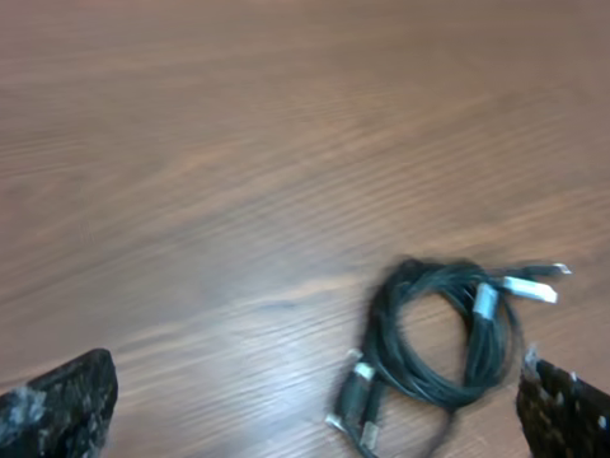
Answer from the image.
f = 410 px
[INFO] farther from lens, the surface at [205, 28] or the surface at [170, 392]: The surface at [205, 28].
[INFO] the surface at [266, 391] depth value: 24.4cm.
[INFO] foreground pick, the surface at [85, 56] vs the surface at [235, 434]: The surface at [235, 434].
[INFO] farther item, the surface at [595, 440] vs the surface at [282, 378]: The surface at [282, 378].
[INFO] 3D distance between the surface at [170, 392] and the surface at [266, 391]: 5.4cm.
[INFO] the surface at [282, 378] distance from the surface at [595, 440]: 19.9cm.
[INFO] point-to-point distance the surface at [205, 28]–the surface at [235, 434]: 33.4cm.
